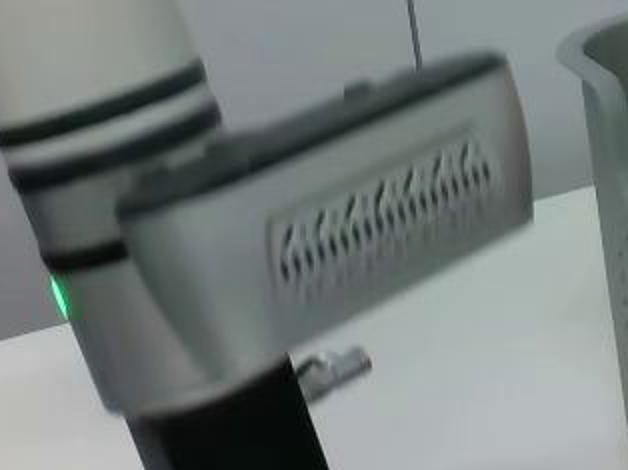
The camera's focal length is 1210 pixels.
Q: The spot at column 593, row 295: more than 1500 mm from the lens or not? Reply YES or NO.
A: NO.
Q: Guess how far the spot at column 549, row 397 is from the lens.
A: 582 mm.
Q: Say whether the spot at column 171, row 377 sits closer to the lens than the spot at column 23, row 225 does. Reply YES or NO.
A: YES.
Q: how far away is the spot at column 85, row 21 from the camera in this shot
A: 293 mm.
